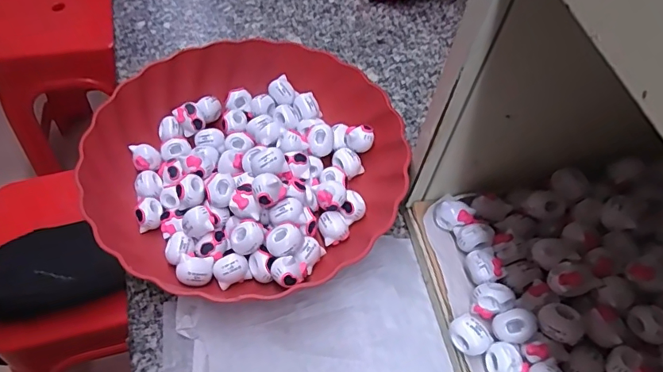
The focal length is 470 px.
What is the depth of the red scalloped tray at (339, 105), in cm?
37.5
